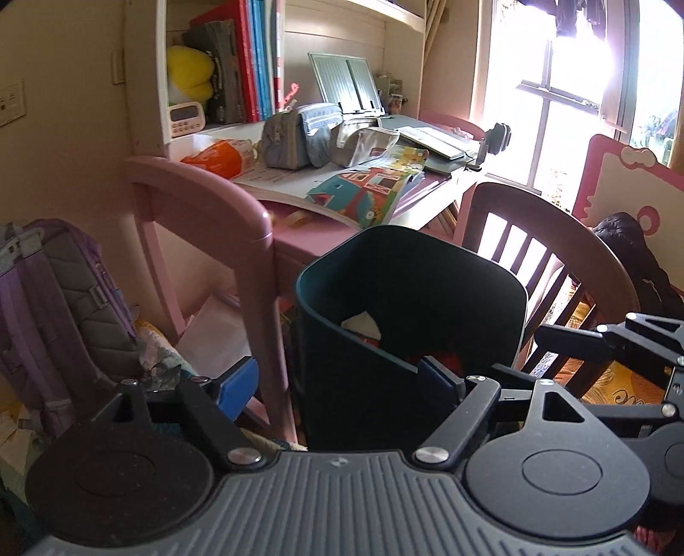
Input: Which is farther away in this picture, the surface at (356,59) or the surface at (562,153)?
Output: The surface at (562,153).
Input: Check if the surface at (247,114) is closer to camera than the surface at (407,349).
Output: No.
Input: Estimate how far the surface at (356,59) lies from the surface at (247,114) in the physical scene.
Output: 58.3 cm.
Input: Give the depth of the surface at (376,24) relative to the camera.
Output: 99.5 cm.
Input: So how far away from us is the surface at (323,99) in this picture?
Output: 80.4 cm.
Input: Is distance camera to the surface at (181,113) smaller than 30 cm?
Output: No.
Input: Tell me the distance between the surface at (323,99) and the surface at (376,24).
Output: 61.9 cm.
